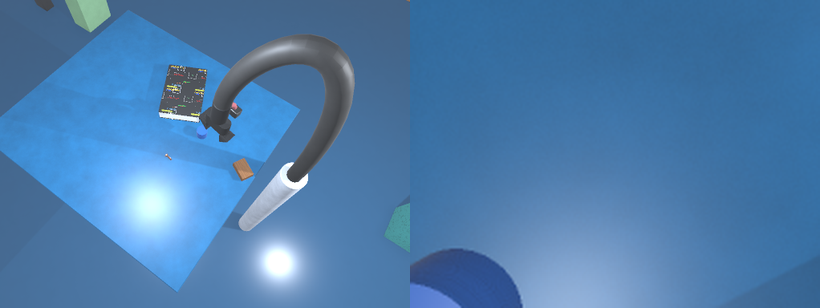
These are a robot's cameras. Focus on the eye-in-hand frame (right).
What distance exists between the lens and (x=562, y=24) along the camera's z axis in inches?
6.01

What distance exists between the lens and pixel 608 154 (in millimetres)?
154

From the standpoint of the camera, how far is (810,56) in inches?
5.73

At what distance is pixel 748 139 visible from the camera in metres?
0.149

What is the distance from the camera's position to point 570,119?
15.4cm

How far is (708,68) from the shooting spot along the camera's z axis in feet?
0.489

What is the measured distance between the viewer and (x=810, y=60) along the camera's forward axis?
146 mm
